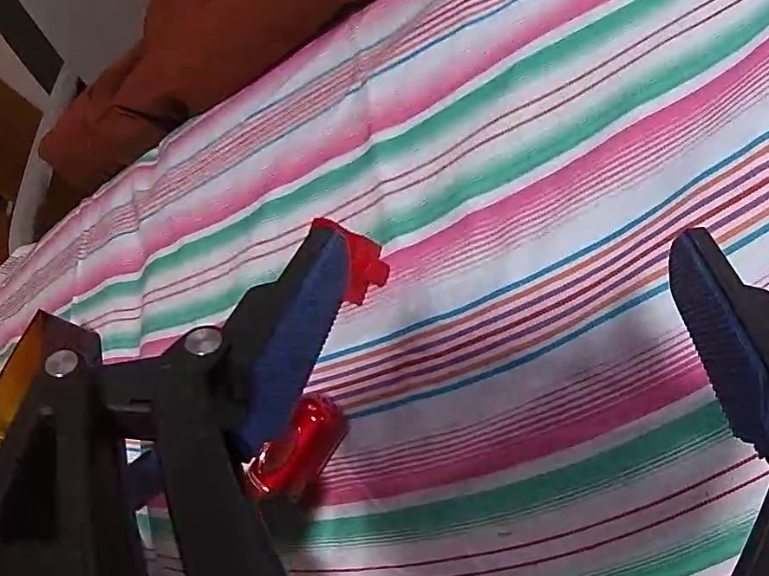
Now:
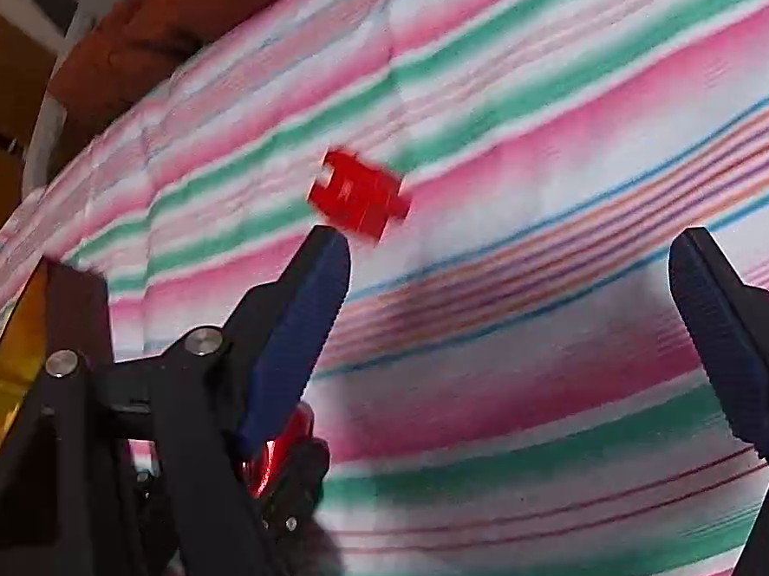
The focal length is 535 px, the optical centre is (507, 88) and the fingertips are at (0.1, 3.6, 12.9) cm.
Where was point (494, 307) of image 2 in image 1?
[468, 362]
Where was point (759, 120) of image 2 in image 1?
[710, 184]
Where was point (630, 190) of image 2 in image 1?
[592, 252]
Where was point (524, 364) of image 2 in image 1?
[498, 411]
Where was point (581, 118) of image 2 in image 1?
[545, 190]
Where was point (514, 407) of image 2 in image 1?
[490, 451]
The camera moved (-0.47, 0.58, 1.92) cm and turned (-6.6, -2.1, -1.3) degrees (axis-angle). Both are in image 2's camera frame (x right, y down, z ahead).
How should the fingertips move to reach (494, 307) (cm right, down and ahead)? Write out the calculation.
In image 1: (468, 362)
Lens distortion: too large to triangulate
Estimated depth ≈ 18.0 cm
Right of the camera ≈ -0.5 cm
Down from the camera ≈ 7.9 cm
From the fingertips = (right, down, depth) - fingertips = (-0.5, 7.9, 18.0) - (0.1, 3.6, 12.9) = (-0.6, 4.3, 5.1) cm
Between the fingers? no
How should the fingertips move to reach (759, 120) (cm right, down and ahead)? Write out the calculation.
In image 1: (710, 184)
Lens distortion: too large to triangulate
Estimated depth ≈ 17.1 cm
Right of the camera ≈ 8.7 cm
Down from the camera ≈ 1.1 cm
From the fingertips = (right, down, depth) - fingertips = (8.7, 1.1, 17.1) - (0.1, 3.6, 12.9) = (8.6, -2.5, 4.2) cm
Between the fingers? no
